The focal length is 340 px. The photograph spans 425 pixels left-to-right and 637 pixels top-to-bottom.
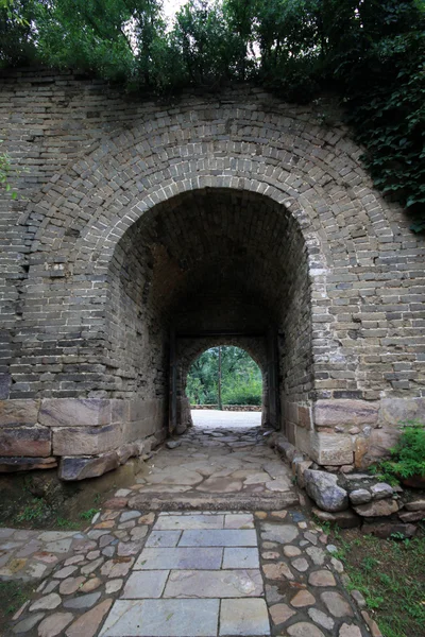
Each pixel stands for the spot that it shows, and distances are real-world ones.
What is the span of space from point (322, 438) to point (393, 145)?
3542 millimetres

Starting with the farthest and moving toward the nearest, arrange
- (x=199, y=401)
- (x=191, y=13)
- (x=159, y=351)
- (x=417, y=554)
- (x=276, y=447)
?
(x=199, y=401)
(x=159, y=351)
(x=276, y=447)
(x=191, y=13)
(x=417, y=554)

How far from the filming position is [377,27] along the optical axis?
13.7ft

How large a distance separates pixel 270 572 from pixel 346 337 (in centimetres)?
240

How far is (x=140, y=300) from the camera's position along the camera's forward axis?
212 inches

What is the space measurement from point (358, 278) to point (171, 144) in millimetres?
3016

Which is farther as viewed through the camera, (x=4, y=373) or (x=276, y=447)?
(x=276, y=447)

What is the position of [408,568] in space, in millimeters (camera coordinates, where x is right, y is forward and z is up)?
(1625, 2785, -2074)

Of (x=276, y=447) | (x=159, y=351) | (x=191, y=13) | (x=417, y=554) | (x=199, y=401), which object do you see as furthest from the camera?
(x=199, y=401)

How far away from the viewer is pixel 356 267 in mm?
3975

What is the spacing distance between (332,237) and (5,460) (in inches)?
181

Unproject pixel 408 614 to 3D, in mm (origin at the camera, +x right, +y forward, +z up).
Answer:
(1337, 2293, -2019)

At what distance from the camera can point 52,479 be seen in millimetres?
3783

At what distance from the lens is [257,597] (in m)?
2.36

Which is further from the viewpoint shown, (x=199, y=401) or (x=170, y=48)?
(x=199, y=401)

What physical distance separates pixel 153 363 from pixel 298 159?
414cm

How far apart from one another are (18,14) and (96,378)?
5083 millimetres

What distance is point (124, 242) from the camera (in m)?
4.43

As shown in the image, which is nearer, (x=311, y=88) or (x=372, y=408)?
(x=372, y=408)

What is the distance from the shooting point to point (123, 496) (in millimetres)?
3867

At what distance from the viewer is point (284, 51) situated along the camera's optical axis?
14.8 feet

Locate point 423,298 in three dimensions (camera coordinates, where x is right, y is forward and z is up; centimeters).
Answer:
(239, 380, 22)

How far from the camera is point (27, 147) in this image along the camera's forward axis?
4.66 metres
